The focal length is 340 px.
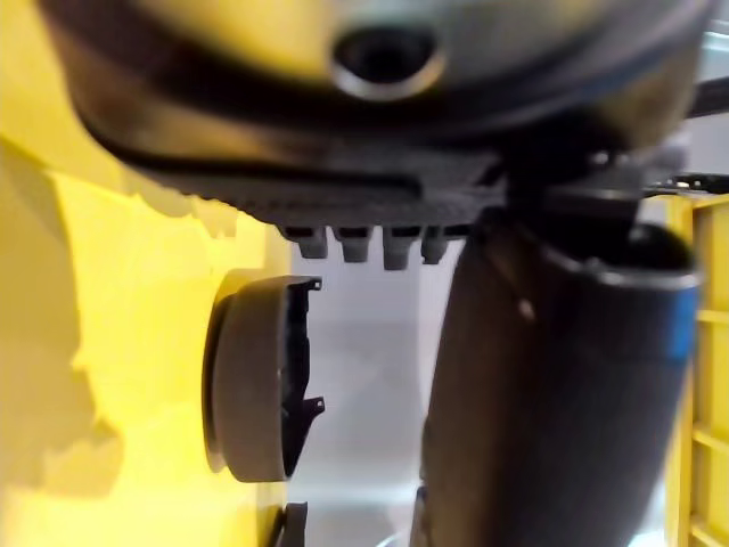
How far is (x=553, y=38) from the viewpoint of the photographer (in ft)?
0.129

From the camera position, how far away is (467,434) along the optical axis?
63mm

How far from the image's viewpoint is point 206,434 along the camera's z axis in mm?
211

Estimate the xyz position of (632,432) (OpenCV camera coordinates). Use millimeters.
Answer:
(35, 19, 48)

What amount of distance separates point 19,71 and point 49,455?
106 mm

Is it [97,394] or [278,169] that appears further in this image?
[97,394]

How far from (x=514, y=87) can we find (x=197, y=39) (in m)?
0.038

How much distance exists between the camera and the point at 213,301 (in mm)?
216

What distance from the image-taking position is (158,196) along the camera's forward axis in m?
0.156

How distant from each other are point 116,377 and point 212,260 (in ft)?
0.329

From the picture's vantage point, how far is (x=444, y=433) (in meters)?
0.071

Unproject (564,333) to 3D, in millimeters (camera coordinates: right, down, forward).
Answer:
(24, 5, 45)

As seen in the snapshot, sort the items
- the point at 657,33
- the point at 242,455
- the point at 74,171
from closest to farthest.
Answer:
the point at 657,33
the point at 74,171
the point at 242,455

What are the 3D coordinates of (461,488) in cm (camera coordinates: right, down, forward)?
(1.6, 3.7, 6.6)

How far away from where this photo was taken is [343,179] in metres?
0.055

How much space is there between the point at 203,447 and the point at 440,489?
18.5 centimetres

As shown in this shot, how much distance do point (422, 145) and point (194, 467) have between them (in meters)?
0.219

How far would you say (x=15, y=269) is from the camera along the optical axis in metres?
0.090

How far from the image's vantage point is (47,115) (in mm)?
98

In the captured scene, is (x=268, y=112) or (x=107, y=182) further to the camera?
(x=107, y=182)

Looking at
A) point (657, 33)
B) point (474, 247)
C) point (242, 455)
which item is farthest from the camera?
point (242, 455)

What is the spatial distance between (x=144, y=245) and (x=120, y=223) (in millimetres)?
16

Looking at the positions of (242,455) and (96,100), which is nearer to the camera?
(96,100)
